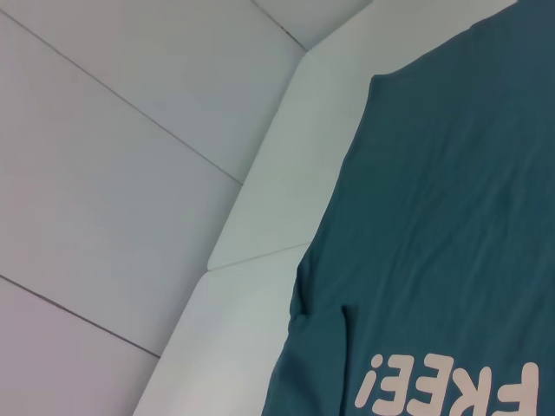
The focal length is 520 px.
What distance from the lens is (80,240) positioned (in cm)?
93.4

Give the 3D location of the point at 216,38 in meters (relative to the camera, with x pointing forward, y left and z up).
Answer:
(1.151, 0.145, 0.374)

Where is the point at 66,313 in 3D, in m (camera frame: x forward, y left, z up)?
(0.904, 0.369, -0.176)

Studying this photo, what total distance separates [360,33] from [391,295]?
0.67m

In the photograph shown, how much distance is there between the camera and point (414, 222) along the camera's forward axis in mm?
565

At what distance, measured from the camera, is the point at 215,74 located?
1138 mm

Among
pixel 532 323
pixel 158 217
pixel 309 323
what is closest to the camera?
pixel 532 323

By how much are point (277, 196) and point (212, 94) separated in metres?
0.34

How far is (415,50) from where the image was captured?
2.621 ft

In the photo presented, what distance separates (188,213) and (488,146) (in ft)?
2.15

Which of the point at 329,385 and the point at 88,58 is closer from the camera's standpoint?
the point at 329,385

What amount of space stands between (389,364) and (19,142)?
738 mm

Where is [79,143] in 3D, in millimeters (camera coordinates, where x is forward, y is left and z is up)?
(961, 369, 121)

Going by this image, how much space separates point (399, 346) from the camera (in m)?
0.48

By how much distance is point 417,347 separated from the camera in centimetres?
46.3

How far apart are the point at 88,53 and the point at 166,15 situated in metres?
0.19

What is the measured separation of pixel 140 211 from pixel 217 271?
195mm

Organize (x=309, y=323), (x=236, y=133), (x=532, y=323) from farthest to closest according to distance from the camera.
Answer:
1. (x=236, y=133)
2. (x=309, y=323)
3. (x=532, y=323)

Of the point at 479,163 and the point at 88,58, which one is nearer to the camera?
the point at 479,163

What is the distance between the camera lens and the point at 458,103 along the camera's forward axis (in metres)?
0.62

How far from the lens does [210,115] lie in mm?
1116

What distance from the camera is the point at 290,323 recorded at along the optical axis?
2.065 ft

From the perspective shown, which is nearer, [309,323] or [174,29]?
[309,323]
